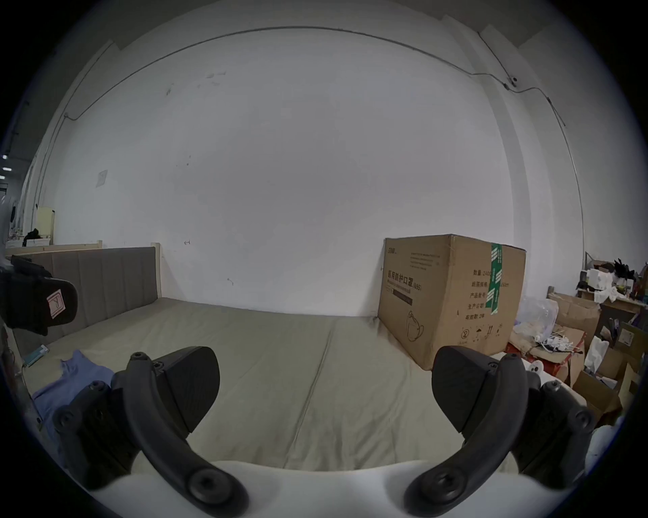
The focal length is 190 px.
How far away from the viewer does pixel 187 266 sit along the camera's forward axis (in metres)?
1.06

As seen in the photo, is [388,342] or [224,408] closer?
[224,408]

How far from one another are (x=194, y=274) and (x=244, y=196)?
1.949ft

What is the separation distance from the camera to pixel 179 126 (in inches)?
37.84

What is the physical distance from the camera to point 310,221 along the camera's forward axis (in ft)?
3.60

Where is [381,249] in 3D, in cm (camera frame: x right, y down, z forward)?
(34.9, -6.1, 113.9)

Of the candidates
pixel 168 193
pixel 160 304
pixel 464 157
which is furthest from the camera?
pixel 464 157

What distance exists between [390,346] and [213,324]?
0.84 m

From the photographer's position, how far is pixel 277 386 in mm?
467

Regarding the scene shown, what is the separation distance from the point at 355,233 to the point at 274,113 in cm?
98.1

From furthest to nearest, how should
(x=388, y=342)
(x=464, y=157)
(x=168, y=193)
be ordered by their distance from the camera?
(x=464, y=157)
(x=168, y=193)
(x=388, y=342)

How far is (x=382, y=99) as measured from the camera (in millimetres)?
1037

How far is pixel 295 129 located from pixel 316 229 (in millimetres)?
679

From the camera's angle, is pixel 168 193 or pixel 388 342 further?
pixel 168 193

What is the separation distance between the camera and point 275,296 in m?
1.11

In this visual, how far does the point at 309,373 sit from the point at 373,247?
31.91 inches

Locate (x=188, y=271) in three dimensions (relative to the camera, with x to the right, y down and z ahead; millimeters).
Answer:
(-891, 78, 1058)

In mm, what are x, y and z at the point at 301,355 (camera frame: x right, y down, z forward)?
(-83, 361, 659)

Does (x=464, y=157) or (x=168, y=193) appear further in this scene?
(x=464, y=157)

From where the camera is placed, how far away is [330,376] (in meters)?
0.54

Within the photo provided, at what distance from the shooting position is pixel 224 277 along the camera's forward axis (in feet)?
3.55

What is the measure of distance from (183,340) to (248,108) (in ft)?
4.72

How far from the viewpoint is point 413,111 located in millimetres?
1045
